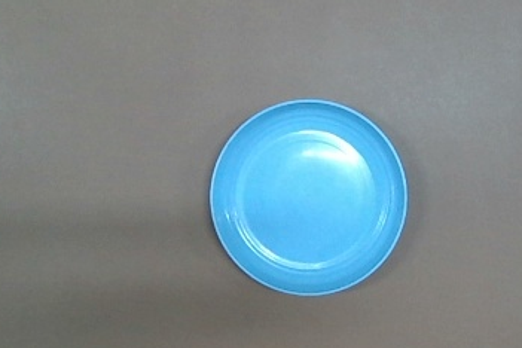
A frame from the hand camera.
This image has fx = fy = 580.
> Hey, how wide's the blue plate, in cm?
19.7 cm
> Camera-to-blue plate range, in cm?
59.3 cm
